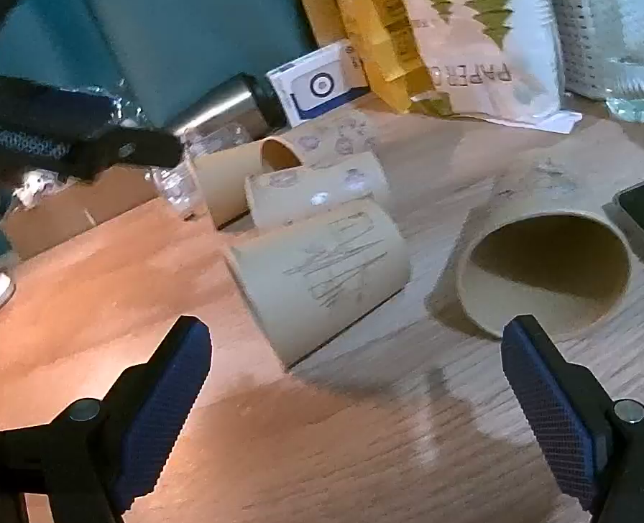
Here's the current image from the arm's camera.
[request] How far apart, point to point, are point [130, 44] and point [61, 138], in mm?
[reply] ~442 mm
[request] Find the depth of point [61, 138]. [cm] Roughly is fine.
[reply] Estimated at 15 cm.
